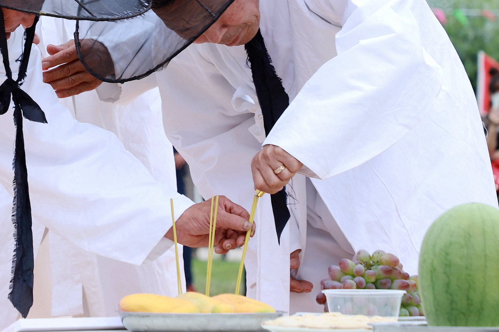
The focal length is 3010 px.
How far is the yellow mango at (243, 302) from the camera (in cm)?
621.0
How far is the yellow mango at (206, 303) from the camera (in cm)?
617.9
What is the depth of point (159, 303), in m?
6.165
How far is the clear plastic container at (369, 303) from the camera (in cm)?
618.5
